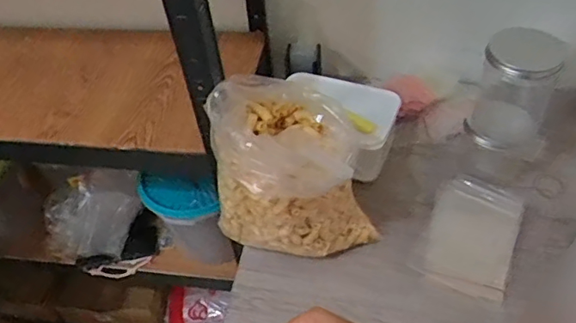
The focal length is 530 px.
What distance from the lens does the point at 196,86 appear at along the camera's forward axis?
26.99 inches

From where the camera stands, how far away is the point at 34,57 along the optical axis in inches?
39.51

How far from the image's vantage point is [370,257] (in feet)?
2.451

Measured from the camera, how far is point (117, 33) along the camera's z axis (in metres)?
1.017

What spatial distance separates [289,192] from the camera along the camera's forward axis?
0.609 m

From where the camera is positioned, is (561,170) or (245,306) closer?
(245,306)

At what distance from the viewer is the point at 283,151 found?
0.642m

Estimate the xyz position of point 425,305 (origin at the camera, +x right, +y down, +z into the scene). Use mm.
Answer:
(181, 190, 697)

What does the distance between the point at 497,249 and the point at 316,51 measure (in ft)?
1.603

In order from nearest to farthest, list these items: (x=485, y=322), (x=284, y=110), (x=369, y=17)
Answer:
(x=485, y=322) < (x=284, y=110) < (x=369, y=17)

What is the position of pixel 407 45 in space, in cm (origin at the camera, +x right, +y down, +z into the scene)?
(22.7, -22.2, 101.3)

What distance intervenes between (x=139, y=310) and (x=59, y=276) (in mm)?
222

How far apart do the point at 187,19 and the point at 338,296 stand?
1.339ft

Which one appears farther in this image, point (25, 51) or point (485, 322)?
point (25, 51)

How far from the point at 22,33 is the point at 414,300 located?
875mm

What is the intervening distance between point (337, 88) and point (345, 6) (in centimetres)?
16.8

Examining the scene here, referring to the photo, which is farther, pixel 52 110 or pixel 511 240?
pixel 52 110

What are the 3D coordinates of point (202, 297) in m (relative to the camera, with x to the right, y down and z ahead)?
(-0.228, 0.364, 1.414)

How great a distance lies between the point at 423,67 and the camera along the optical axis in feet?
3.512

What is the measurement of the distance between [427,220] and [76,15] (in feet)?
2.680

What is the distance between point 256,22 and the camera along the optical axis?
0.980 meters

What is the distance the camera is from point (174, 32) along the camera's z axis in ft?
2.100

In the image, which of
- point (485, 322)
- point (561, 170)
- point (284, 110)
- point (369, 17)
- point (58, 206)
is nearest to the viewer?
point (485, 322)
